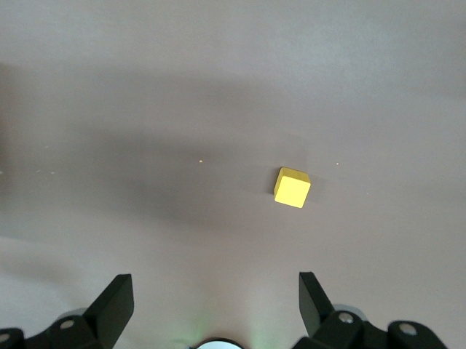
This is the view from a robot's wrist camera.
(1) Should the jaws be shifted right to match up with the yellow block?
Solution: Yep
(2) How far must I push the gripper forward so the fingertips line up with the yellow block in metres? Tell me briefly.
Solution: 0.316 metres more.
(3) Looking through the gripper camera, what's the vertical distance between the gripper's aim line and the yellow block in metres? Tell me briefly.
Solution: Approximately 0.010 metres up.
